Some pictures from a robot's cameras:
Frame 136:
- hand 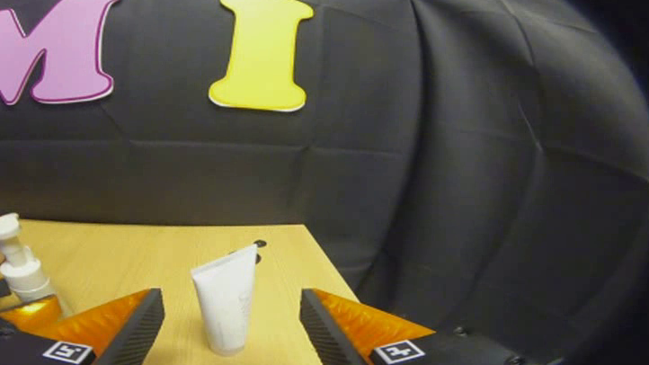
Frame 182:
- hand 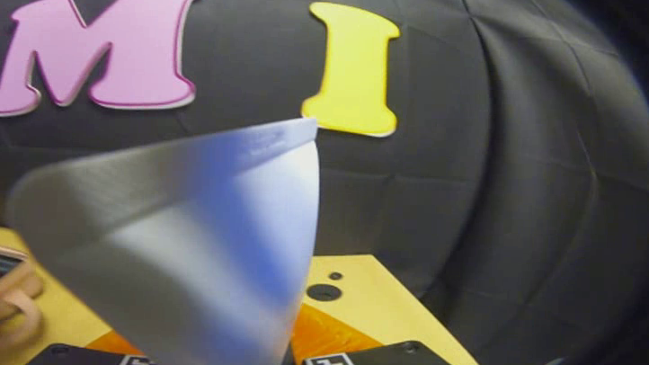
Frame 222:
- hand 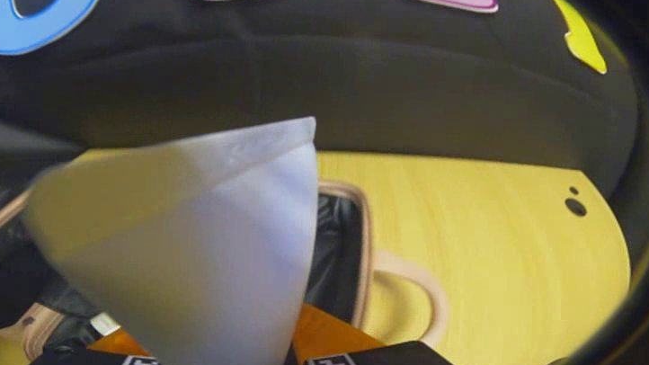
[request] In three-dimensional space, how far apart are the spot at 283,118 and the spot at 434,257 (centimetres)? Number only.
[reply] 30.0
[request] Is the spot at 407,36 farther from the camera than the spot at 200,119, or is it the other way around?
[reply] spot at 200,119
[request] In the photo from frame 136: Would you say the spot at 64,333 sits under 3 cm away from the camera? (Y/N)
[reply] N.
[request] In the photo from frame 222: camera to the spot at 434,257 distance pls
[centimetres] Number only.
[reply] 26.7
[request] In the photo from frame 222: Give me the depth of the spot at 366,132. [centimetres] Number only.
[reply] 41.6
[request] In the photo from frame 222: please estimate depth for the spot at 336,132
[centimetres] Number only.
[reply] 42.1
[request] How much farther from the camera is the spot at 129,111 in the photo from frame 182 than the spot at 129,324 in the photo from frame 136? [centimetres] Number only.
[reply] 22.4
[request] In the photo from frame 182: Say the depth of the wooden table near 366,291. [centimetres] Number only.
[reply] 37.6
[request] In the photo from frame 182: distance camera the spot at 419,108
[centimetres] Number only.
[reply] 46.1
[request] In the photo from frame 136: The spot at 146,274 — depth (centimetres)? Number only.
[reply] 27.9
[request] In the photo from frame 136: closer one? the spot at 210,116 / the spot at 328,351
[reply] spot at 328,351
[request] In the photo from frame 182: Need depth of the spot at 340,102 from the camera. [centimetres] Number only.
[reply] 40.4
